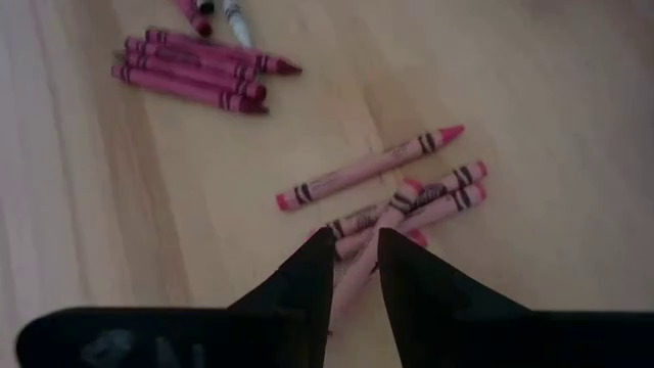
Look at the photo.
State whether the pink crayon located at 223,65 appears left or right of the gripper.
Answer: left
State whether the magenta crayon located at 271,64 appears left or right of the gripper.
Answer: left
Is the pink crayon located at 223,65 still farther away than 20 cm along the line the tool tip is pointing? (yes/no)
Answer: no
What's the camera depth reading for the magenta crayon located at 271,64?
Answer: approx. 16.9 cm
